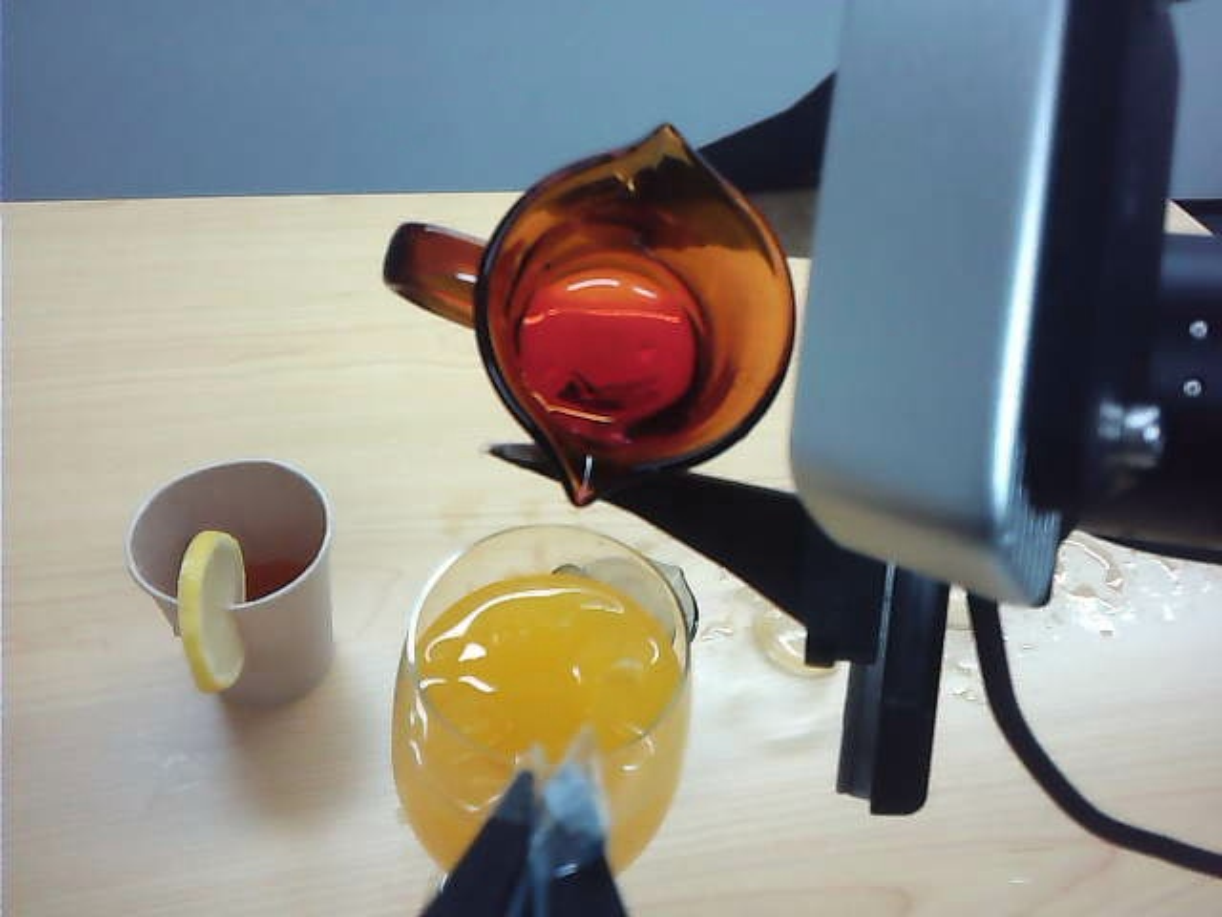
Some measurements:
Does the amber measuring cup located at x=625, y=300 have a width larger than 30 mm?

Yes.

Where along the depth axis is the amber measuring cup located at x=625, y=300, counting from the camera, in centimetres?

Around 16.4 cm.

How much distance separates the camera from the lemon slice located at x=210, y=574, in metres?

Around 0.302 m.

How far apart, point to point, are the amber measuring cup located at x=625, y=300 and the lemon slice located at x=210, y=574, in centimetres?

Around 21.1 cm.

